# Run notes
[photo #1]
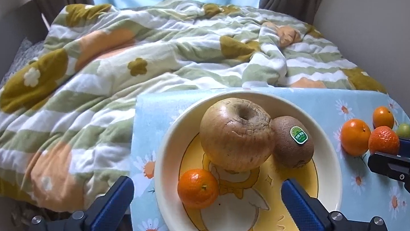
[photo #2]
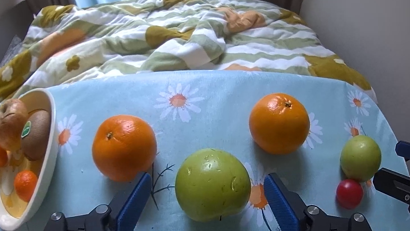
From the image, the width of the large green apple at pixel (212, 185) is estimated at 51 mm.
